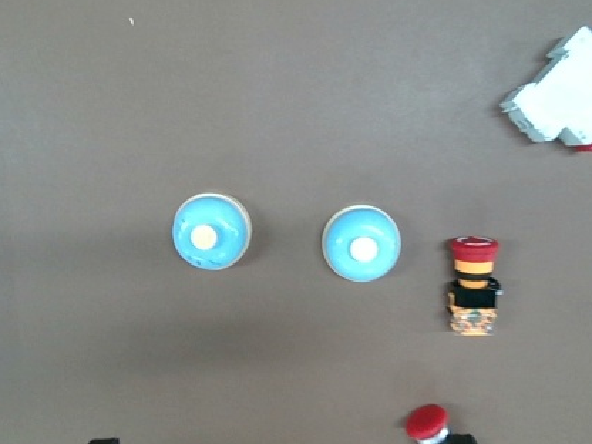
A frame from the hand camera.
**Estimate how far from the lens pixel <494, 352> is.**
It's roughly 46.3 centimeters from the lens.

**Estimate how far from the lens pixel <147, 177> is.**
It's roughly 46.7 centimeters from the lens.

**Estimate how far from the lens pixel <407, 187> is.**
It's roughly 45.2 centimeters from the lens.

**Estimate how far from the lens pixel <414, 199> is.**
It's roughly 45.3 centimeters from the lens.

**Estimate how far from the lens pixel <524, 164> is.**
It's roughly 44.2 centimeters from the lens.

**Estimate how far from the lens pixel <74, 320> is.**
It's roughly 48.8 centimeters from the lens.

